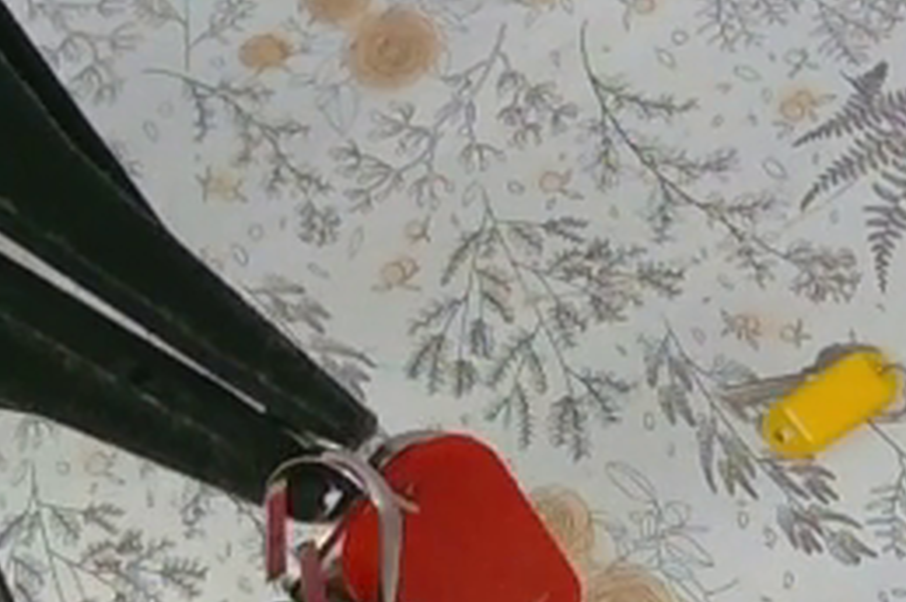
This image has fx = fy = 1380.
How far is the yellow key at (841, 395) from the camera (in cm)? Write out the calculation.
Actual size ≈ 4.8 cm
Opposite edges: (767, 442), (889, 366)
Size in the image = √((889 − 767)² + (442 − 366)²) = 144 px
Distance from the camera = focal length × actual size ÷ size in the image = 1380 × 4.8 ÷ 144 = 46.0 cm
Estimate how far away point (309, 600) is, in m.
0.14
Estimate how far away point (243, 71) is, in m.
0.58
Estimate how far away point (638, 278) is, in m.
0.50
